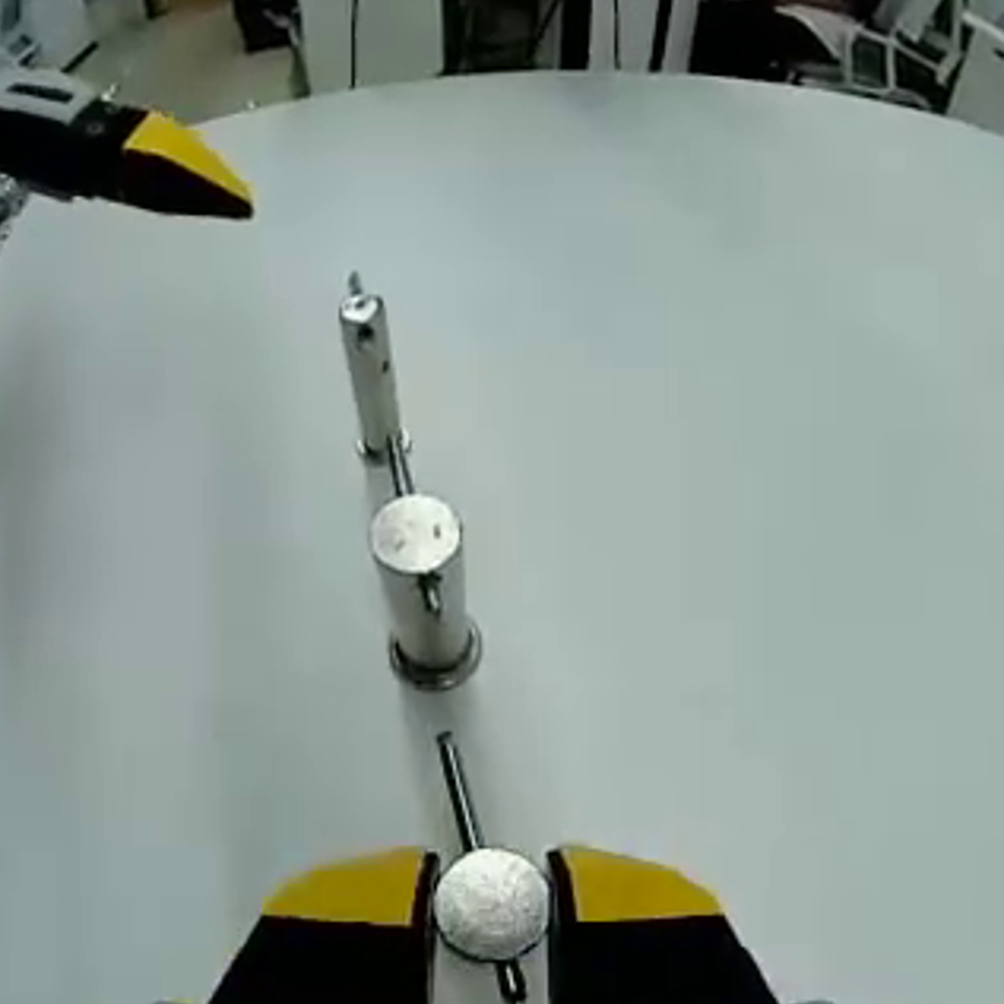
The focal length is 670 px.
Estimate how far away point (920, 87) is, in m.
2.06
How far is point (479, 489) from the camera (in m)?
0.23
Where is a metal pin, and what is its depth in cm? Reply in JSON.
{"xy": [419, 540], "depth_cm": 13.8}
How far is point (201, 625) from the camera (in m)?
0.20
